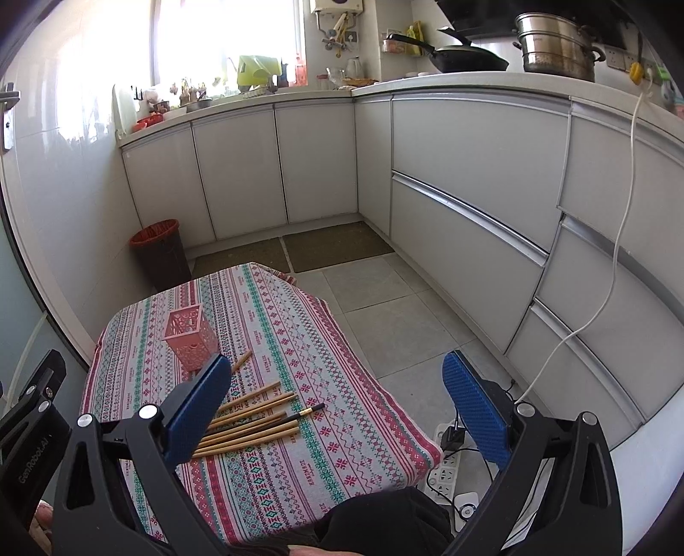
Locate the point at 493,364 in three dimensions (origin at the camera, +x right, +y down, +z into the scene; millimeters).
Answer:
(482, 254, 689)

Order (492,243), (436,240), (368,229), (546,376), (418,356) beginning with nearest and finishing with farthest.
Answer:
(546,376)
(492,243)
(418,356)
(436,240)
(368,229)

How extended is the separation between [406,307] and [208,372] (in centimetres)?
90.0

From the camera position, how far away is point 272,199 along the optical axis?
128.0 cm

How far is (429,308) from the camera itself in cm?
92.2

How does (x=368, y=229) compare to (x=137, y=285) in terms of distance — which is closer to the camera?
(x=137, y=285)

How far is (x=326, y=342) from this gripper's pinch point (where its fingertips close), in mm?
365

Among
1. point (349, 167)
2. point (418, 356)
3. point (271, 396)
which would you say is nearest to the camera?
point (271, 396)

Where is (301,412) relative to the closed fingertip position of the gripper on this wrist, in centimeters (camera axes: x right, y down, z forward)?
(-5.7, 16.3, 23.7)

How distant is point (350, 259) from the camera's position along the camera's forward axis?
1.218m

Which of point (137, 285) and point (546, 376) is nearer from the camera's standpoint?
point (546, 376)

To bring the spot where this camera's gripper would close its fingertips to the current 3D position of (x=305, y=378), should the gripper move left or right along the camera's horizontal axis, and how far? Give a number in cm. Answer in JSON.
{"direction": "left", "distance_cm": 5.6}

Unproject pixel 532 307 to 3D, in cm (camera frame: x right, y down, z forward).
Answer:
(45.3, 5.9, 49.1)

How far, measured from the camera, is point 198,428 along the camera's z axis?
0.241 feet

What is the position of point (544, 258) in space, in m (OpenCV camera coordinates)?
(0.439, -0.050, 0.430)

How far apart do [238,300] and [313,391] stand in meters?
0.313

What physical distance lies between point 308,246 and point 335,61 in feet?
4.335

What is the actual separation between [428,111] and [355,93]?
1.877 ft

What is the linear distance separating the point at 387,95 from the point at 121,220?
125.8cm

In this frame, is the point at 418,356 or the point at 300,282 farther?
the point at 300,282

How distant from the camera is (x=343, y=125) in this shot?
3.810 ft

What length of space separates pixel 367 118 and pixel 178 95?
1.296 meters

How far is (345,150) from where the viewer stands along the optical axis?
1.242 m

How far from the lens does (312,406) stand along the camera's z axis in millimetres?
379

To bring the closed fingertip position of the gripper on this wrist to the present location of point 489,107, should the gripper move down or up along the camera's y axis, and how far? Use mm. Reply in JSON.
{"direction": "up", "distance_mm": 442}

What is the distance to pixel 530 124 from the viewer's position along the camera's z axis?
352 millimetres

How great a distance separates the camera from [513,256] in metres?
0.522
